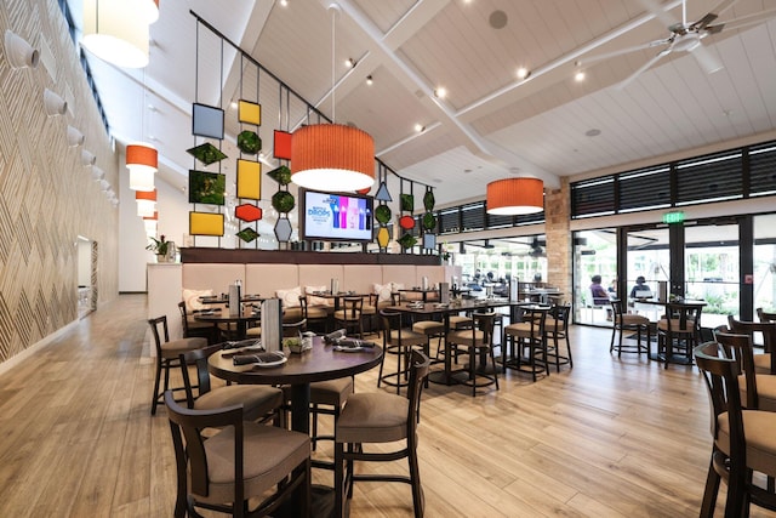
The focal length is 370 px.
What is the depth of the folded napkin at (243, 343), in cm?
240.7
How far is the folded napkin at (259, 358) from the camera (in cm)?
200.2
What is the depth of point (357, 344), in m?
2.404
